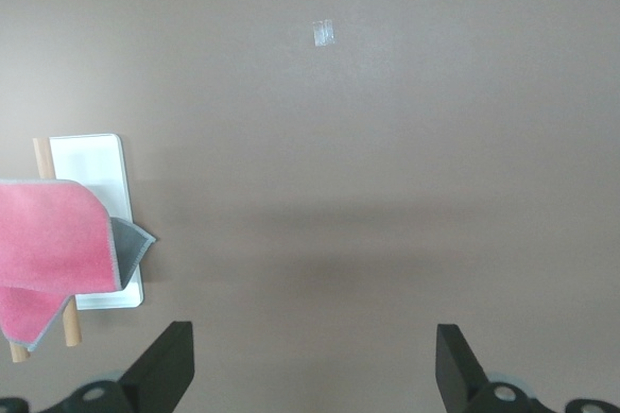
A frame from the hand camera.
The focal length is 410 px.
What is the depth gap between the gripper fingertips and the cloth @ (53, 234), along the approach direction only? About 10.9 inches.
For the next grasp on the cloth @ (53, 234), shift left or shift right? Left.
